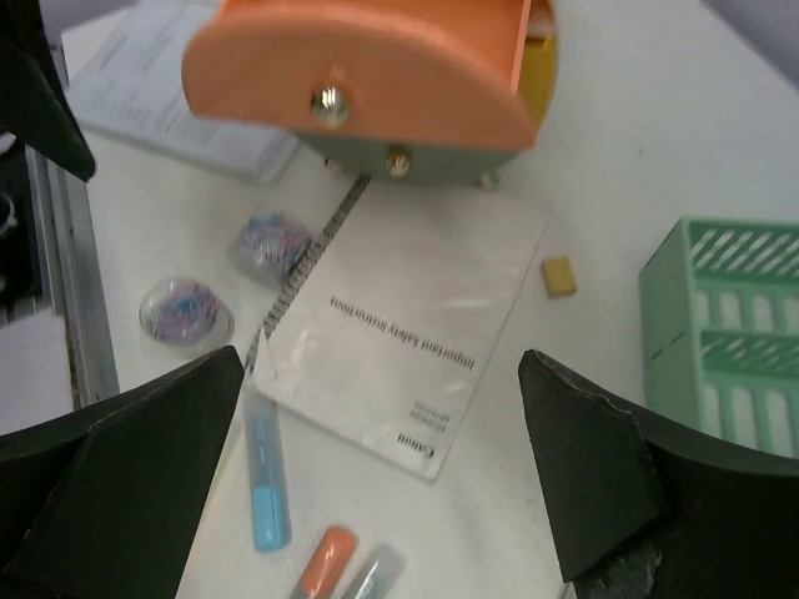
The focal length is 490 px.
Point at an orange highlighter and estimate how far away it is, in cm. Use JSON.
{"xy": [320, 577], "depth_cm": 34.0}
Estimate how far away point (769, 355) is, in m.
0.33
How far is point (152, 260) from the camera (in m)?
0.48
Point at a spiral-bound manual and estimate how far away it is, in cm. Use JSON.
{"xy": [376, 342], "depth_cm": 41.1}
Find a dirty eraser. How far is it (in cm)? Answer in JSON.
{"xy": [558, 275], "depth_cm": 41.1}
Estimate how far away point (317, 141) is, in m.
0.43
